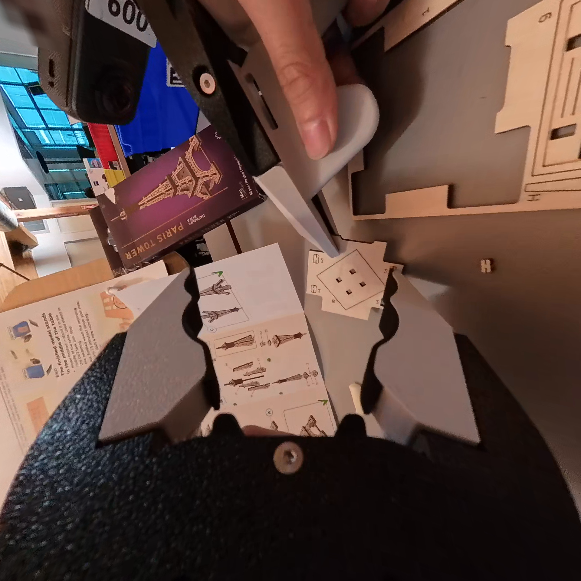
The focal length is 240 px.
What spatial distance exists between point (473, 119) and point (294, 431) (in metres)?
0.289

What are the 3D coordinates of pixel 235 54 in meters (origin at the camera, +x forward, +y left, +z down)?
(0.103, 0.023, -0.099)

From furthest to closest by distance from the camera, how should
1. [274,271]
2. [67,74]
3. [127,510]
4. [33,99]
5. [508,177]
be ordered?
[33,99] > [274,271] > [67,74] > [508,177] > [127,510]

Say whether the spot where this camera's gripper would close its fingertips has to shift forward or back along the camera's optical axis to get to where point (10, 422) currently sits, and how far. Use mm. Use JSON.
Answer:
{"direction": "forward", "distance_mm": 141}

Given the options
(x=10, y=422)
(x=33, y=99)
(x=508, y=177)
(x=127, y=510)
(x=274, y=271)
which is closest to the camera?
(x=127, y=510)

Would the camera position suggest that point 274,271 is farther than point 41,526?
Yes

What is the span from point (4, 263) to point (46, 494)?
6.460m

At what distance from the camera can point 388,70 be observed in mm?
121

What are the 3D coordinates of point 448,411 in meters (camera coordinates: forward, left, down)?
(0.062, -0.040, 0.031)

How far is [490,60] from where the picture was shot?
90 millimetres

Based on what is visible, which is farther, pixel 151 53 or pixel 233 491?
pixel 151 53

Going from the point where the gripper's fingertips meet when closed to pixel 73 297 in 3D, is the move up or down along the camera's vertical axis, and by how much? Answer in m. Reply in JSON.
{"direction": "down", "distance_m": 0.023}

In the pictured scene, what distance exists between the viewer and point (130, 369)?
0.238 ft

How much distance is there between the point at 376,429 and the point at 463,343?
0.552ft

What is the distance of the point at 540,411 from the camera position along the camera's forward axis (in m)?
0.108

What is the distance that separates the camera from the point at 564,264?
0.090 m

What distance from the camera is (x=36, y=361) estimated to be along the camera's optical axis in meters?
0.294

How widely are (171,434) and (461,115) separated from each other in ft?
0.508

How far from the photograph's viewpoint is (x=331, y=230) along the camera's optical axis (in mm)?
151

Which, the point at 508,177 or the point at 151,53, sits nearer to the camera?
the point at 508,177

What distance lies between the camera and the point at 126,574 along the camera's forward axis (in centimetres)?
3.7

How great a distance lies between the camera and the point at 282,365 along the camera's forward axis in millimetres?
261

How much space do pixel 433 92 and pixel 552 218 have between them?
0.072m

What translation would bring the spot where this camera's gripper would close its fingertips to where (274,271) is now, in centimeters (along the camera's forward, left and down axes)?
(7.3, 1.4, -0.3)

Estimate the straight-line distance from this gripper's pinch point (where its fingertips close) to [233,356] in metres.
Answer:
0.157

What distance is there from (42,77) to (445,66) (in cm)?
19.3

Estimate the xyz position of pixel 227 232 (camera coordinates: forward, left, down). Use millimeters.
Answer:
(392, 101, -93)
